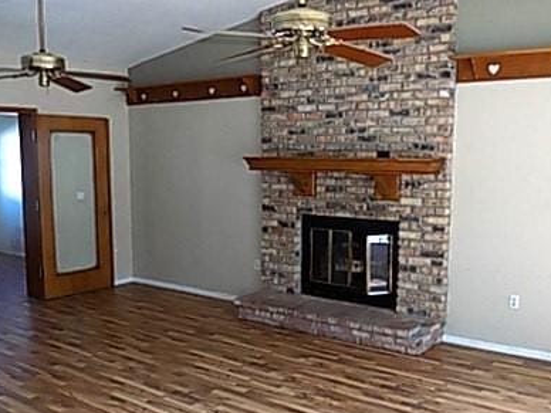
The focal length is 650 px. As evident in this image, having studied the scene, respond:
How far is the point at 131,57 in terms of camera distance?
7.50 metres

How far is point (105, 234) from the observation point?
7.82 meters

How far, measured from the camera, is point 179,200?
24.7ft

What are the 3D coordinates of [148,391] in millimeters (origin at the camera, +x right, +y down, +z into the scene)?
(-878, 1277, 4443)

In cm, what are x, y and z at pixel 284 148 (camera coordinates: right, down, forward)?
(9, -57, 644)

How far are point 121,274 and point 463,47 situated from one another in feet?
15.9

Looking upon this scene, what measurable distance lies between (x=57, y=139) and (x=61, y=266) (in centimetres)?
142

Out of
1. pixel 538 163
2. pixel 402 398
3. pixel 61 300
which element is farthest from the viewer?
pixel 61 300

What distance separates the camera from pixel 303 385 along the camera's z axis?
454cm

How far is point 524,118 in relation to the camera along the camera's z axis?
5.11 meters

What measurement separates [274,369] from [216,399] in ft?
2.33

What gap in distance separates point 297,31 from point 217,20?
3.69m

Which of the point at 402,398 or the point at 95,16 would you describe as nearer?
the point at 402,398

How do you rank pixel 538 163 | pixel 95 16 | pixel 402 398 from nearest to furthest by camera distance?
pixel 402 398, pixel 538 163, pixel 95 16

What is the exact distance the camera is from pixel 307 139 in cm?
628

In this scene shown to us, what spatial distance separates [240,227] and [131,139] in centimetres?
199

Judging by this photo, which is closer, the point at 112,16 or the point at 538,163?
the point at 538,163

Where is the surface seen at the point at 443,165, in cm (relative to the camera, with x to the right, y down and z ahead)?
(141, -34, 544)

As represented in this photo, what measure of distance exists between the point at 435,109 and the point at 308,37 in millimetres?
2608

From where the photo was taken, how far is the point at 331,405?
4177mm

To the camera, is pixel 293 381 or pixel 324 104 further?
pixel 324 104

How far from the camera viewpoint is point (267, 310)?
6.11m

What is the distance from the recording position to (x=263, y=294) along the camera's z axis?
21.3 ft
